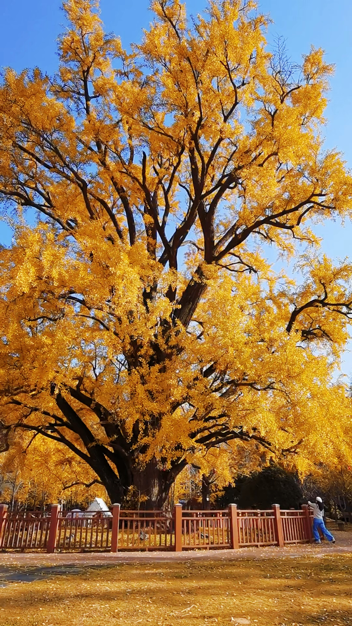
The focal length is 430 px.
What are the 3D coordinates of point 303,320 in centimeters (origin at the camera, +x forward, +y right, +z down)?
(1366, 405, 24)

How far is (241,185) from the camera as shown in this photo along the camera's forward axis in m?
13.9

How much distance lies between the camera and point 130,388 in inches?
419

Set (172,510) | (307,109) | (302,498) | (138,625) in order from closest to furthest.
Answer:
(138,625), (172,510), (307,109), (302,498)

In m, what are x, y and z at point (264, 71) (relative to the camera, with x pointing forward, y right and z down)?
(13.55, 2.80, -7.63)

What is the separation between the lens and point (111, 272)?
33.2 ft

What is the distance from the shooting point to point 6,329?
9.56 m

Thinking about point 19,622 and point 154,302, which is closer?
point 19,622

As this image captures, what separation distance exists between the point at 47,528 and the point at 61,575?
3.82 metres

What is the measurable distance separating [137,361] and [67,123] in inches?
311

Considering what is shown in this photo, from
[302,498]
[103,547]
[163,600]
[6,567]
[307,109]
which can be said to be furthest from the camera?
[302,498]

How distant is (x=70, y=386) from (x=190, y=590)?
712 centimetres

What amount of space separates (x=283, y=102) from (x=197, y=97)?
2.78 metres

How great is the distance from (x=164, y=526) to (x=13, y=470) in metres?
11.9

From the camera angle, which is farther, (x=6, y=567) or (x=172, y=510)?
(x=172, y=510)

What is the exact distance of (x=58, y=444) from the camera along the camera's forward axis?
18109 millimetres

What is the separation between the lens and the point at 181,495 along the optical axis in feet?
110

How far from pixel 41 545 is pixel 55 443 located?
330 inches

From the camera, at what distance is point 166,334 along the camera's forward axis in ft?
39.6

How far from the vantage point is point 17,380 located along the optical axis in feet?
34.3

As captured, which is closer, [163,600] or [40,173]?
[163,600]

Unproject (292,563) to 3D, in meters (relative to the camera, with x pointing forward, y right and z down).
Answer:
(7.93, 2.16, 4.64)

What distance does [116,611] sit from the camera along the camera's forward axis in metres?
4.45
